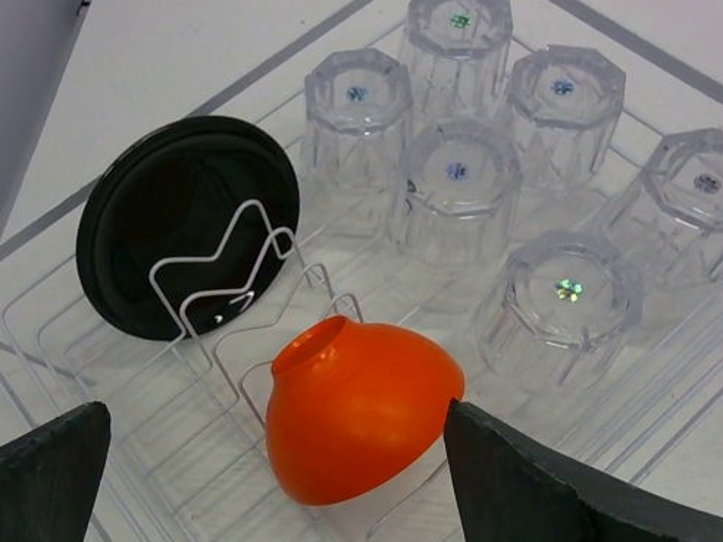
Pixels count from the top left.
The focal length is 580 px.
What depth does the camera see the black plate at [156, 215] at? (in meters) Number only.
0.323
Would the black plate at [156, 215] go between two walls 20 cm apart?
Yes.
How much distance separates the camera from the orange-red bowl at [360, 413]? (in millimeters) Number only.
262
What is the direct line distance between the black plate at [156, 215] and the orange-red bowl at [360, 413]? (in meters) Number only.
0.164
